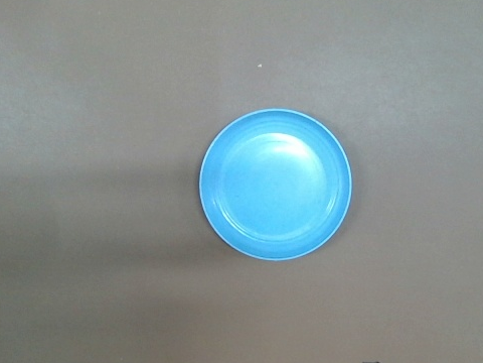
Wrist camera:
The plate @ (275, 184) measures 197 mm across.
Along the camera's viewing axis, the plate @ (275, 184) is 517 mm out.
